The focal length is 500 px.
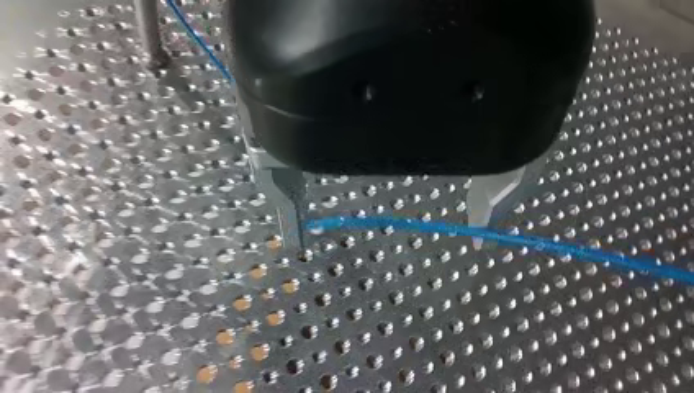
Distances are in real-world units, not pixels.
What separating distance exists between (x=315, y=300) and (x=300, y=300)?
0.01m

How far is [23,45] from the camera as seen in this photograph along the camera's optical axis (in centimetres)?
30.3

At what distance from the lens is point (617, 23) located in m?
0.46

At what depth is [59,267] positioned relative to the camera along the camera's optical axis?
0.26 meters

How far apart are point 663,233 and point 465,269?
17.0 centimetres

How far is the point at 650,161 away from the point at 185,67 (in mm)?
360

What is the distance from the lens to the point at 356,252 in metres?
0.30

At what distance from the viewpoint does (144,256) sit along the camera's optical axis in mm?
271

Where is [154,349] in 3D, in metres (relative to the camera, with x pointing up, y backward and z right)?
(-0.070, -0.254, -0.101)

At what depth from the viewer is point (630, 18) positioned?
1.534 feet

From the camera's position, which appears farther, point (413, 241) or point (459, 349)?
point (413, 241)

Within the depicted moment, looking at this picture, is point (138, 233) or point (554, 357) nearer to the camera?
point (138, 233)

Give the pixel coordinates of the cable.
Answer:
(573, 249)

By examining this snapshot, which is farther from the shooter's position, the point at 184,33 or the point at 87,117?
the point at 184,33

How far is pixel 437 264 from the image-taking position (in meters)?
0.31

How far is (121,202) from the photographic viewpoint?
0.918 ft

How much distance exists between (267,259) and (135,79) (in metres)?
0.14

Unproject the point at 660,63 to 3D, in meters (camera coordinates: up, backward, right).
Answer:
(0.135, -0.452, 0.279)

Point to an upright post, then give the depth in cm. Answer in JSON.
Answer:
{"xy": [149, 28], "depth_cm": 29.4}
